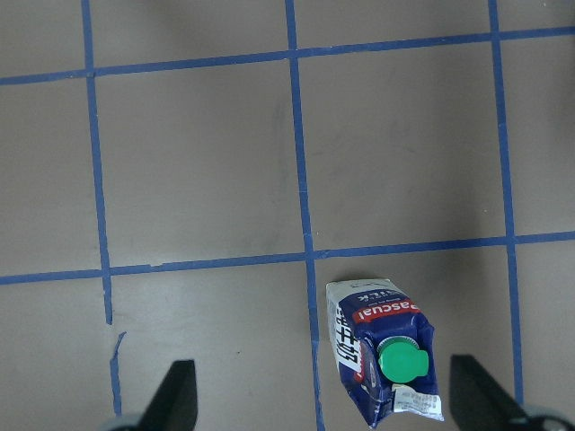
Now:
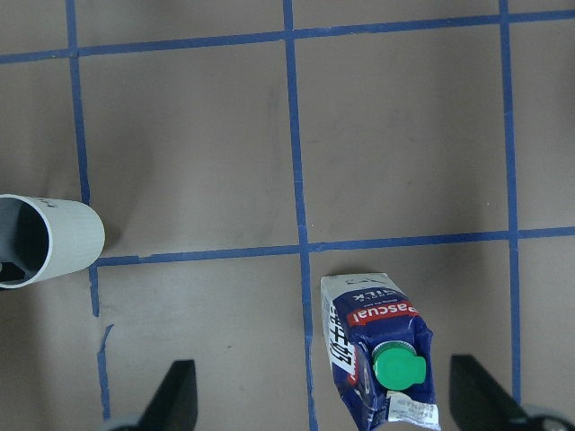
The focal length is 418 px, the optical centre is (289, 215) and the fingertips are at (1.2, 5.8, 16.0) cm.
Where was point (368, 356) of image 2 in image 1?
[374, 351]
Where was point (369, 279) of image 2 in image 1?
[373, 283]
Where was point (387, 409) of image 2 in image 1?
[393, 400]
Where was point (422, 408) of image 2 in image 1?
[426, 399]
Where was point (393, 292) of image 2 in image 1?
[395, 292]
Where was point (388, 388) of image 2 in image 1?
[393, 381]
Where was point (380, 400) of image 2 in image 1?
[386, 393]
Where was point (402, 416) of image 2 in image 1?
[407, 406]
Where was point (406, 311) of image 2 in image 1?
[409, 308]
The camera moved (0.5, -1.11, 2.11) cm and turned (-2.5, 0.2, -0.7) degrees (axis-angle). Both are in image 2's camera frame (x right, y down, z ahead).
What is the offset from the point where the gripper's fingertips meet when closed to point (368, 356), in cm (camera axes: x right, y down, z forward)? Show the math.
In image 1: (374, 351)
Lens distortion: small
With the camera's turn undone = (374, 351) rotated by (2.5, -0.2, 0.7) degrees = (370, 332)
Disparity in y = 332 − 356 = -24 px
Pixels from centre = 332 − 215 = 117 px
Depth = (focal length × move down − pixels from centre × move ahead) ÷ disparity = (418 × (-1.11) − 117 × 2.11) ÷ (-24) = (-463.98 − 246.87) ÷ (-24) = -710.85 ÷ (-24) = 29.6 cm
Right of the camera = (x − centre x) × depth ÷ focal length = (368 − 289) × 29.6 ÷ 418 = 5.6 cm
Down from the camera = (y − centre y) × depth ÷ focal length = (356 − 215) × 29.6 ÷ 418 = 10.0 cm
Offset = (right, down, depth) − fingertips = (5.6, 10.0, 29.6) − (1.2, 5.8, 16.0) = (4.4, 4.2, 13.6) cm
Between the fingers? no
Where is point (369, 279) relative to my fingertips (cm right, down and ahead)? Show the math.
In image 1: (373, 283)
Lens distortion: small
With the camera's turn undone = (373, 283) rotated by (2.5, -0.2, 0.7) degrees = (370, 265)
Disparity in y = 265 − 279 = -14 px
Pixels from centre = 265 − 215 = 50 px
Depth = (focal length × move down − pixels from centre × move ahead) ÷ disparity = (418 × (-1.11) − 50 × 2.11) ÷ (-14) = (-463.98 − 105.5) ÷ (-14) = -569.48 ÷ (-14) = 40.7 cm
Right of the camera = (x − centre x) × depth ÷ focal length = (369 − 289) × 40.7 ÷ 418 = 7.8 cm
Down from the camera = (y − centre y) × depth ÷ focal length = (279 − 215) × 40.7 ÷ 418 = 6.2 cm
Offset = (right, down, depth) − fingertips = (7.8, 6.2, 40.7) − (1.2, 5.8, 16.0) = (6.6, 0.4, 24.7) cm
Between the fingers? no
